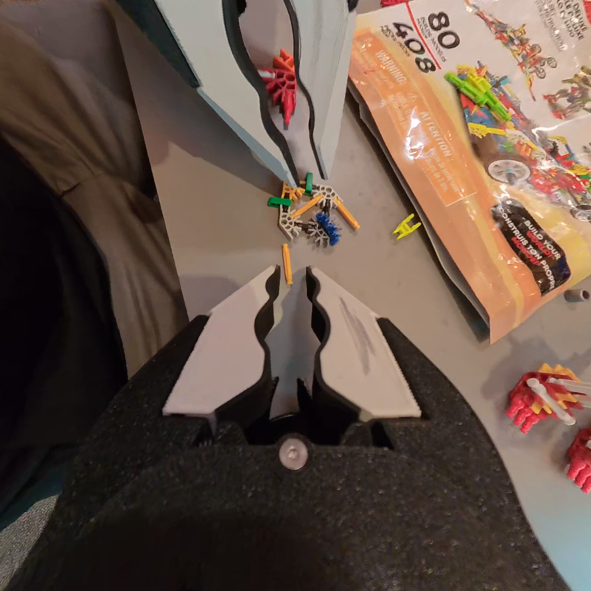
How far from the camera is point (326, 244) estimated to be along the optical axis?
6.40 inches

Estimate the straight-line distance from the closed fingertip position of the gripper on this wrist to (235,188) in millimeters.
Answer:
67

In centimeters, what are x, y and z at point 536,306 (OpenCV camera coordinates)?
(16.5, 0.7, 16.9)

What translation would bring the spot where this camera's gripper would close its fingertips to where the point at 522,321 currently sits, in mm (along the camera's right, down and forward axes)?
(153, 32, 15)

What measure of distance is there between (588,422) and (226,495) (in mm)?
254

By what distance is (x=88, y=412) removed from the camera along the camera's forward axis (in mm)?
183

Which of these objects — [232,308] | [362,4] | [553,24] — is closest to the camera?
[232,308]

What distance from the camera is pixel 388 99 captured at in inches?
6.58

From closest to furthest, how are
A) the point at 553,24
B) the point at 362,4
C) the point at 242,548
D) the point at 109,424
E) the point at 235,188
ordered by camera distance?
the point at 242,548, the point at 109,424, the point at 235,188, the point at 362,4, the point at 553,24

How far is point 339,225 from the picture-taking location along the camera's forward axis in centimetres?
16.6

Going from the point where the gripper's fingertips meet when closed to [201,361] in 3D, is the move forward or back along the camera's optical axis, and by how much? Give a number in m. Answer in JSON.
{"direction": "back", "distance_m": 0.076}

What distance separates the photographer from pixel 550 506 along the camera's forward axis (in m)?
0.160

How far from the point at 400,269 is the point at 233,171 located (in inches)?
5.04

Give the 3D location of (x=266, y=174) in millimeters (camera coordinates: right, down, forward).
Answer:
(-19, -79, 163)

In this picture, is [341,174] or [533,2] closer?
[341,174]

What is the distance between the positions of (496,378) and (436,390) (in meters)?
0.140

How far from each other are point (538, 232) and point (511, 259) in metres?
0.035

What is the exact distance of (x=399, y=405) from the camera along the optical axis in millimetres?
65

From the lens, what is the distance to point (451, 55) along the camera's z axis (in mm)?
196

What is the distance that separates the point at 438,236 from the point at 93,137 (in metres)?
0.341

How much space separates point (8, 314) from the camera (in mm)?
143

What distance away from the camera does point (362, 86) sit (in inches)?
6.59

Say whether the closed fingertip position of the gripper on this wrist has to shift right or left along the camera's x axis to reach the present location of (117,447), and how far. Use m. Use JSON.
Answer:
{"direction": "left", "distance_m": 0.040}

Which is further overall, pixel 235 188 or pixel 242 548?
pixel 235 188

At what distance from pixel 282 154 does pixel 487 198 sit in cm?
14.7

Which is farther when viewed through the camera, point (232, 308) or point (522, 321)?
point (522, 321)

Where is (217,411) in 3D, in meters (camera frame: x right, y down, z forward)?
(-0.020, 0.030, 0.063)
